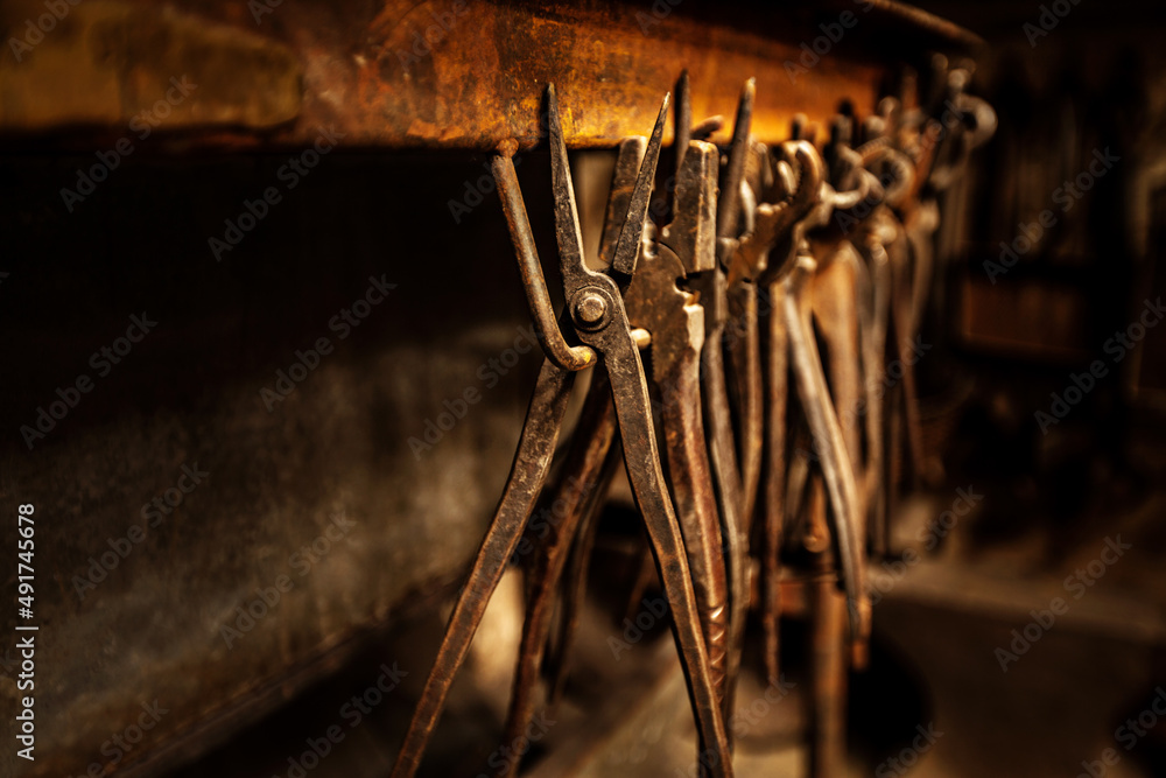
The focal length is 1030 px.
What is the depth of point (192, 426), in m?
0.799
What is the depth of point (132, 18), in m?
0.435
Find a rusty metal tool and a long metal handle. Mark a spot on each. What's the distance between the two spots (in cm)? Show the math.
Rusty metal tool: at (685, 379), depth ≈ 62.3 cm
Long metal handle: at (828, 439), depth ≈ 81.5 cm
Offset across the image ≈ 14.0 cm
Depth offset = 81.5 - 62.3 = 19.2 cm
Total distance = √(offset across the image² + depth offset²) = √(14.0² + 19.2²) = 23.8 cm
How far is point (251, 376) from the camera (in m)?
0.841
